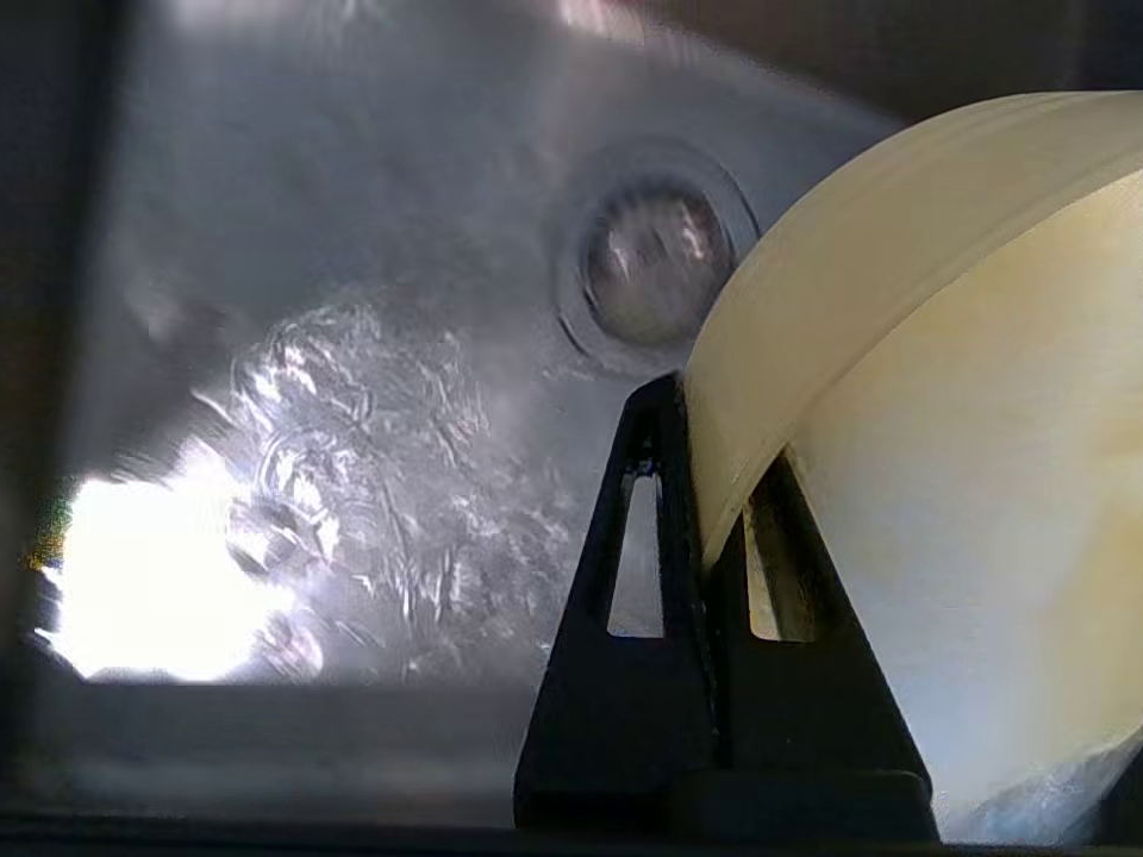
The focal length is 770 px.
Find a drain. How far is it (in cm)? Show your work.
Position in the image: (656, 239)
Endpoints: (584, 352), (699, 153)
Span in the image = sqrt((699 - 584)**2 + (352 - 153)**2) = 230 px
Actual span ~ 10.7 cm
Distance from the camera = focal length * actual span / span in the image = 770 * 10.7 / 230 = 35.8 cm
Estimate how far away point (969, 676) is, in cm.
15.5
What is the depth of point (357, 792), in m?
0.331
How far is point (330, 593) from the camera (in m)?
0.325
